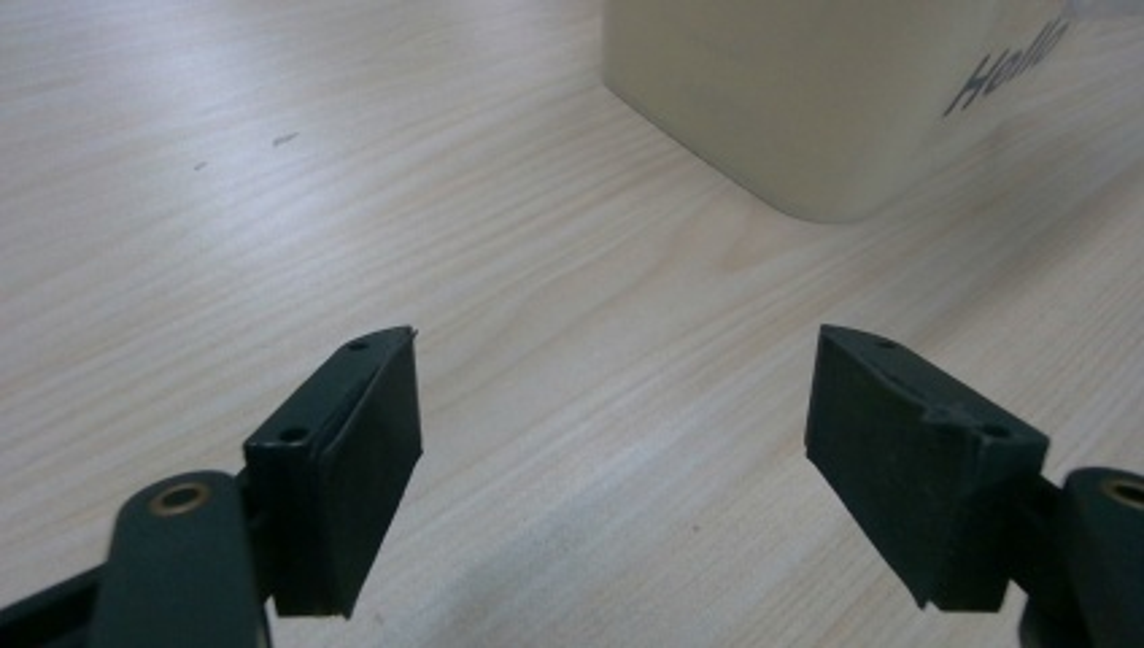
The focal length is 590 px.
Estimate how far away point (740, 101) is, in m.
0.20
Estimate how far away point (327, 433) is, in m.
0.07
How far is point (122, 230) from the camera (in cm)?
19.8
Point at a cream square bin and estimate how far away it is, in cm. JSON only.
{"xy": [826, 95], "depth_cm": 17.9}
